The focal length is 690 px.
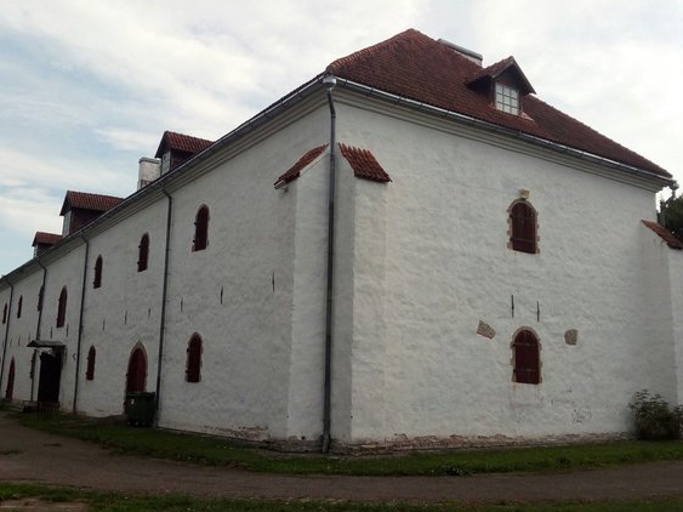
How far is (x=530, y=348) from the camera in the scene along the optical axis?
50.4 feet

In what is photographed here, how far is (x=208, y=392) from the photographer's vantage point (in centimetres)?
1586

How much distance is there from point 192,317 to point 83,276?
10.1 m

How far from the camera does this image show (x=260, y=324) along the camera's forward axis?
1428 cm

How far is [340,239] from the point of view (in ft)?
42.4

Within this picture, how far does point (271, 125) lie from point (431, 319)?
5.52 meters

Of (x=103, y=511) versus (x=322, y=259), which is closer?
(x=103, y=511)

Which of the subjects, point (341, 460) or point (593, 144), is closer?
point (341, 460)

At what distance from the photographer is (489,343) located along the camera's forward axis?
1464 cm

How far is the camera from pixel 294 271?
42.1 ft

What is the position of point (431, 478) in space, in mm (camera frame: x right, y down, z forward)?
(1338, 3322, 10375)

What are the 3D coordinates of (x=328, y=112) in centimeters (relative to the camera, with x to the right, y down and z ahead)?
(-27, -284, 1362)

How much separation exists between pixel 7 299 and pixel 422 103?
31.1 metres

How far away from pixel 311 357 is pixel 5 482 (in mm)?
5439

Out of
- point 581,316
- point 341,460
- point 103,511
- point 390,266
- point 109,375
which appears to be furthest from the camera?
point 109,375

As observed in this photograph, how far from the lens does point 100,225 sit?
2402cm

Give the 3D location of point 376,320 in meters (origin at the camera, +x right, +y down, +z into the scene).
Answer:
(0.64, 1.17, 12.53)

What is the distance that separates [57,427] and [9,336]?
19.7 metres

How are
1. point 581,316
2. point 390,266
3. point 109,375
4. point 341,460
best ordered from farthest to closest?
point 109,375 → point 581,316 → point 390,266 → point 341,460

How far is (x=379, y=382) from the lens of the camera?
12.4 m

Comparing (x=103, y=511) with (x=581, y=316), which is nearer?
(x=103, y=511)

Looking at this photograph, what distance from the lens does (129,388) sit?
65.6 feet

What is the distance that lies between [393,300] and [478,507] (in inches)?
232
